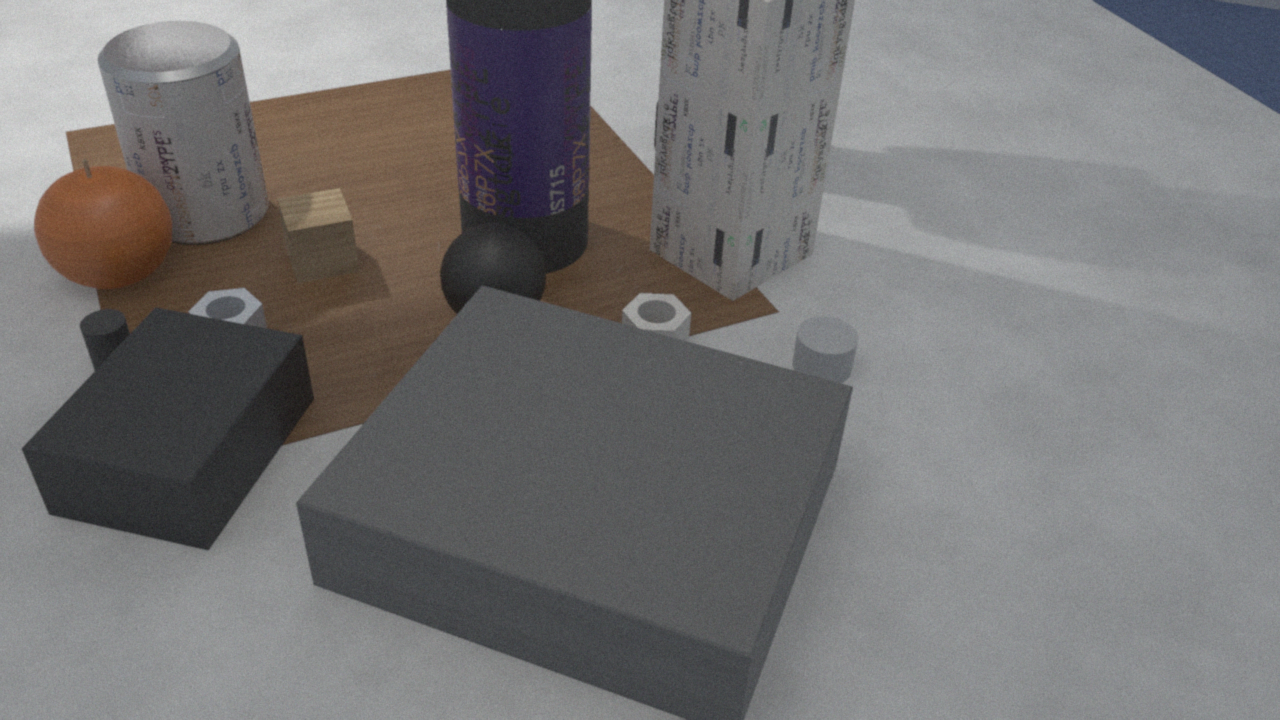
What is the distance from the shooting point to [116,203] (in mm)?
607

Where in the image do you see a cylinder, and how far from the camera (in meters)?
(825, 348), 0.595 meters

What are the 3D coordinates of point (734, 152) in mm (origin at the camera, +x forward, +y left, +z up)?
(605, -50, 109)

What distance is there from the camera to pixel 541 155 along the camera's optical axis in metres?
0.621

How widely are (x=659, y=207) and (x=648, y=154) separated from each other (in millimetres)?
126

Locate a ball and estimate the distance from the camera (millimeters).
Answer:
(491,264), 591 millimeters

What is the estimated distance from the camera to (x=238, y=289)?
2.033 ft

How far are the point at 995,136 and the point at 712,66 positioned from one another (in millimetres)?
321

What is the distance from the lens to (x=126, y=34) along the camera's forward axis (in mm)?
642

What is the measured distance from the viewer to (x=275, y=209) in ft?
2.337

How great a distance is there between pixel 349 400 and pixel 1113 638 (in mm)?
372

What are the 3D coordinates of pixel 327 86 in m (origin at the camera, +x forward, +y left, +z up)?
(0.842, 0.229, 0.200)

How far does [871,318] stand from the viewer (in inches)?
25.70

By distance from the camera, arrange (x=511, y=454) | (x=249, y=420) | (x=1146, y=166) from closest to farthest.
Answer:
(x=511, y=454), (x=249, y=420), (x=1146, y=166)

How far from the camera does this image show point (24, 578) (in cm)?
48.7

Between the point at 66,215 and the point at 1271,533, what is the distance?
61.7 centimetres

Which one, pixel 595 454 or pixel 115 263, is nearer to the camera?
pixel 595 454

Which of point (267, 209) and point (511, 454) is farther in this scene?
point (267, 209)

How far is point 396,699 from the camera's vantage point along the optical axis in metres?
0.449
